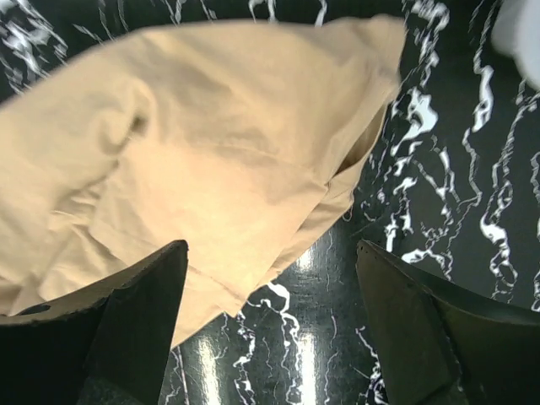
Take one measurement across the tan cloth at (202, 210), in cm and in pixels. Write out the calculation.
Real size ≈ 30.0 cm
Edge pixels: (202, 24), (202, 326)
Size in the image = 326 - 24 = 302 px
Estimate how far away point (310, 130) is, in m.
0.283
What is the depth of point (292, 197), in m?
0.300
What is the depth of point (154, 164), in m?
0.292
